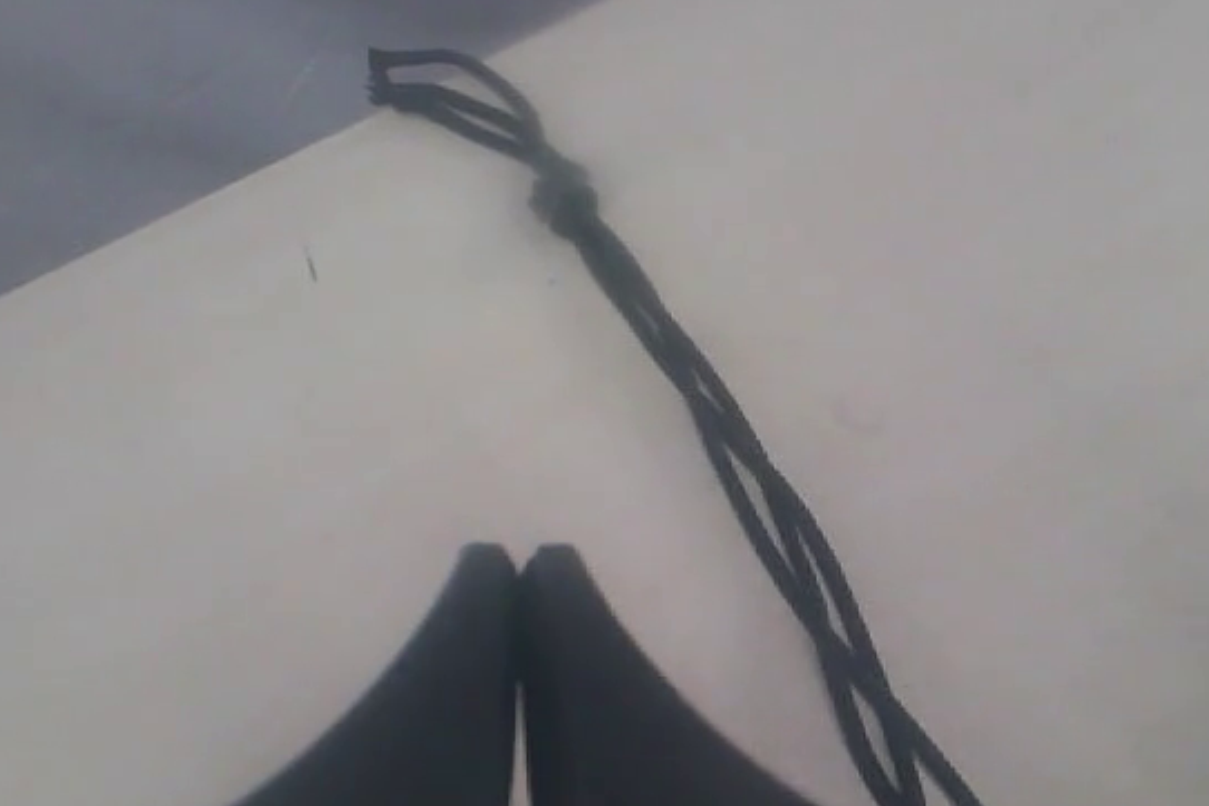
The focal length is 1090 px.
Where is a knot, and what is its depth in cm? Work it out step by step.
Pixel: (565, 199)
Edge pixels: (538, 215), (582, 171)
Apparent size = √((582 − 538)² + (215 − 171)²) = 62 px
True size ≈ 3.1 cm
Distance = focal length × true size / apparent size = 1090 × 3.1 / 62 = 54.5 cm
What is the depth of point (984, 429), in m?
0.417
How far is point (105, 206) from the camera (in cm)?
66.7
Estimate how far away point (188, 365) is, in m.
0.512
